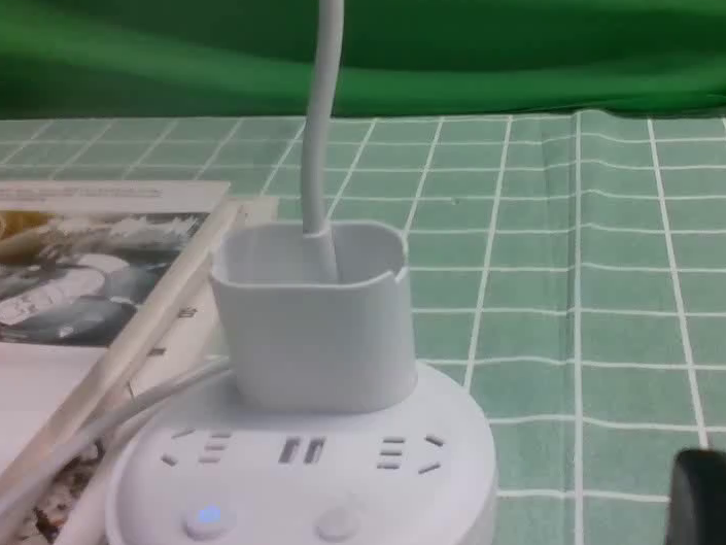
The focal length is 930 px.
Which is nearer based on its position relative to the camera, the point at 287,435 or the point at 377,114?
the point at 287,435

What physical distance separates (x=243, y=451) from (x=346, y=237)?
0.084 metres

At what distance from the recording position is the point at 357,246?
34.2cm

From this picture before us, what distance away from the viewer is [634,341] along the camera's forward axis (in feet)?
1.366

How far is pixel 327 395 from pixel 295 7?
1.192 feet

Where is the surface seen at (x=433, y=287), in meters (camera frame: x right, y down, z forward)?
(0.035, 0.008, 0.472)

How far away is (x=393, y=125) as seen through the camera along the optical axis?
64.5cm

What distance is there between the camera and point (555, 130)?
0.612m

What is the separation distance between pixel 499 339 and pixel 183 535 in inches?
7.02

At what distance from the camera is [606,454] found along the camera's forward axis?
0.358 meters

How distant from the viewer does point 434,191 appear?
560mm

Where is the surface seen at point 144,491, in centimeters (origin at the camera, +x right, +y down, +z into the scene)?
(-7.3, 7.4, 32.7)

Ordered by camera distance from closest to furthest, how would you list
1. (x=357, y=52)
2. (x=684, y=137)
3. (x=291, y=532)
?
(x=291, y=532) → (x=684, y=137) → (x=357, y=52)

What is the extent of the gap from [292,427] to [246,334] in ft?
0.125

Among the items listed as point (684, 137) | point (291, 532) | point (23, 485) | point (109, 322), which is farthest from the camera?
point (684, 137)

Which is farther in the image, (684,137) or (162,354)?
(684,137)

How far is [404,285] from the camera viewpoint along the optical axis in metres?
0.327

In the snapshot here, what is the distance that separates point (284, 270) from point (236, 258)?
0.018 metres

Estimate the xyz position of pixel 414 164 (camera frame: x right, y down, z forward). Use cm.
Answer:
(3.3, -6.9, 59.2)

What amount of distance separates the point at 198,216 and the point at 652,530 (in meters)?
0.272

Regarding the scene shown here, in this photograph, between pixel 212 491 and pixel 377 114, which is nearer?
pixel 212 491

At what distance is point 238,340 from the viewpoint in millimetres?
340

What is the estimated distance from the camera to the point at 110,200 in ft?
1.667
